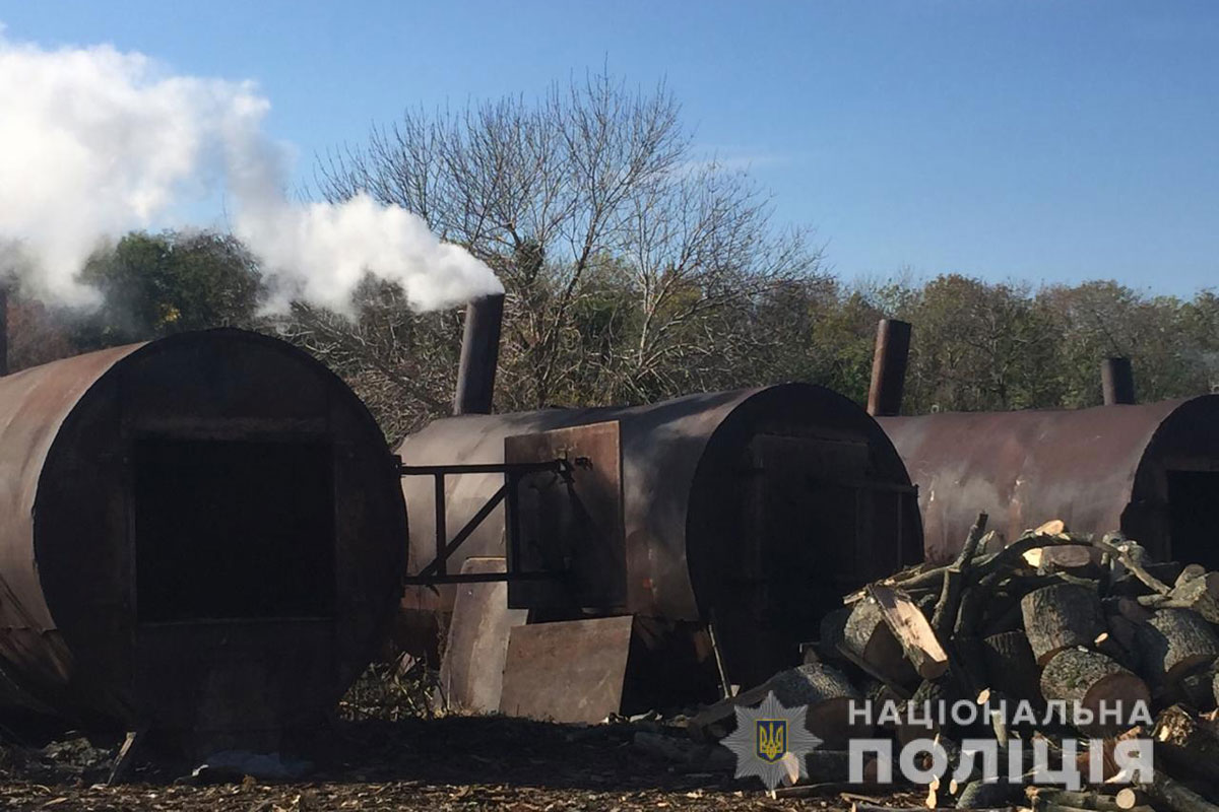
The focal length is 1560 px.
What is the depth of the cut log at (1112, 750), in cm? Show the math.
Endpoints: (1076, 767), (1140, 749)
True span ≈ 34.1 cm
Span in pixels = √((1140 − 1076)² + (767 − 749)²) = 66 px
Distance from the camera = focal length × true span / span in pixels = 1560 × 34.1 / 66 = 806.0 cm
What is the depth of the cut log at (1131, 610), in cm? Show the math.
Endpoints: (1104, 602), (1152, 615)
True span ≈ 29.2 cm
Span in pixels = √((1152 − 1104)² + (615 − 602)²) = 50 px
Distance from the camera = focal length × true span / span in pixels = 1560 × 29.2 / 50 = 911.0 cm
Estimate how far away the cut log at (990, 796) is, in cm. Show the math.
Endpoints: (956, 800), (1023, 796)
True span ≈ 34.1 cm
Span in pixels = √((1023 − 956)² + (800 − 796)²) = 67 px
Distance from the camera = focal length × true span / span in pixels = 1560 × 34.1 / 67 = 794.0 cm
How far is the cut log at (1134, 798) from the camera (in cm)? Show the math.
Endpoints: (1114, 801), (1149, 801)
True span ≈ 17.5 cm
Span in pixels = 1149 − 1114 = 35 px
Distance from the camera = focal length × true span / span in pixels = 1560 × 17.5 / 35 = 780.0 cm
